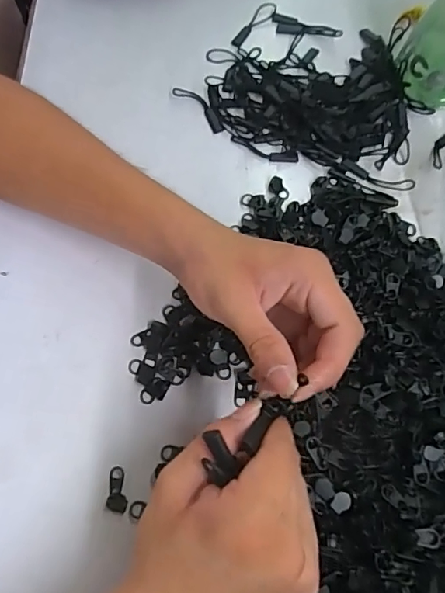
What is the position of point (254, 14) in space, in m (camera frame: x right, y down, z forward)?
(0.029, -0.269, 0.434)

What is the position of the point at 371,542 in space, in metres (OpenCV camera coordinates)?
(0.087, 0.146, 0.309)

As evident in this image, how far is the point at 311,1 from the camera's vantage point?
51.4cm

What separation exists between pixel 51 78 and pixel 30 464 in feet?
1.08

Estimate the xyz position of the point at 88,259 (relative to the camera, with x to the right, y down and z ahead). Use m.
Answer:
(-0.105, -0.030, 0.363)

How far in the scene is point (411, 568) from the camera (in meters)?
0.31

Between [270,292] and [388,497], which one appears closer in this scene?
[270,292]

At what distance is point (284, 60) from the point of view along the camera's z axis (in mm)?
426

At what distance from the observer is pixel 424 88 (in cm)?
42.0

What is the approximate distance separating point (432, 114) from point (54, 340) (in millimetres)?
375

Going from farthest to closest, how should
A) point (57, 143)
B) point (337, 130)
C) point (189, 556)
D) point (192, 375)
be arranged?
point (337, 130)
point (192, 375)
point (57, 143)
point (189, 556)

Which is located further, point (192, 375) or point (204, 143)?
point (204, 143)

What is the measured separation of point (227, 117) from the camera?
1.334 ft

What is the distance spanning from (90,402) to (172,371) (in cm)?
6.2

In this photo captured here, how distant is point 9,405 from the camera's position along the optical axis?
0.33m

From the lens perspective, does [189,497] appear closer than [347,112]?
Yes

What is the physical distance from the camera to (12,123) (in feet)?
1.00

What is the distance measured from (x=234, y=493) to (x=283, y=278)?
10.4 centimetres

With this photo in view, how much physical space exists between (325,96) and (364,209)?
0.362 feet

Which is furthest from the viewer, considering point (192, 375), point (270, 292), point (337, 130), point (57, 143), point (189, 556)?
point (337, 130)

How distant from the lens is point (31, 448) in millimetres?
319

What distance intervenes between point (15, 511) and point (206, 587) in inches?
6.23

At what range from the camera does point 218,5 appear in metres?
0.43
